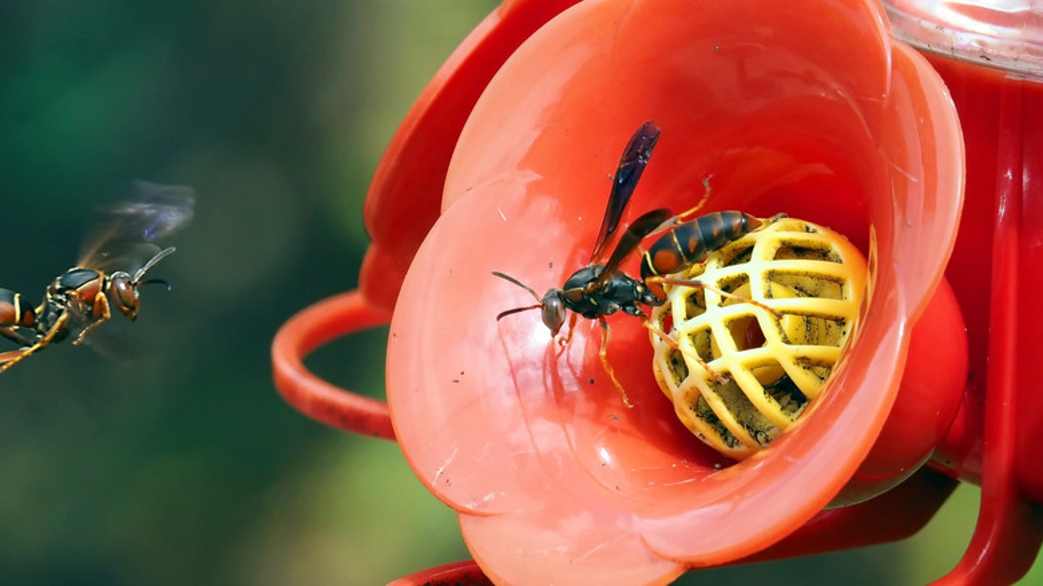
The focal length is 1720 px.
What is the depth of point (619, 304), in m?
0.152
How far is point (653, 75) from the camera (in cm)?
15.1
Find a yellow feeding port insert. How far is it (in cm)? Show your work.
Location: (752, 339)
Edges: (690, 430), (829, 232)
Apparent size = √((829 - 690)² + (430 - 232)²) = 242 px
Real size ≈ 2.0 cm
Depth = focal length × real size / apparent size = 1720 × 2.0 / 242 = 14.2 cm
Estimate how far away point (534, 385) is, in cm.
14.7
